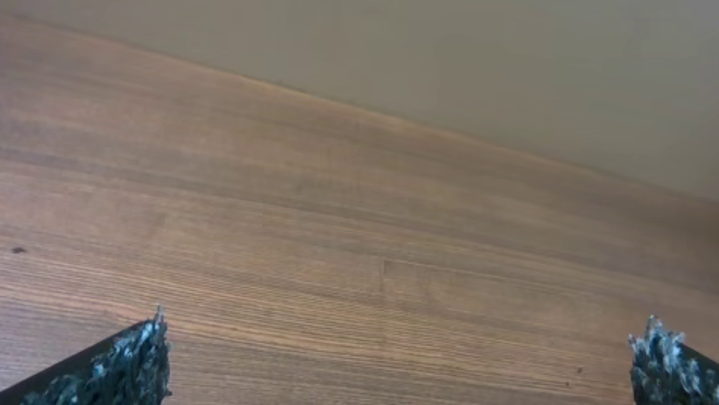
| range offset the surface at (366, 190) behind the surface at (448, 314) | 10.8 centimeters. |
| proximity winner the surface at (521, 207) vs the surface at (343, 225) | The surface at (343, 225). |
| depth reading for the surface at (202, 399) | 26.5 centimeters. |
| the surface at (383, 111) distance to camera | 62.4 centimeters. |
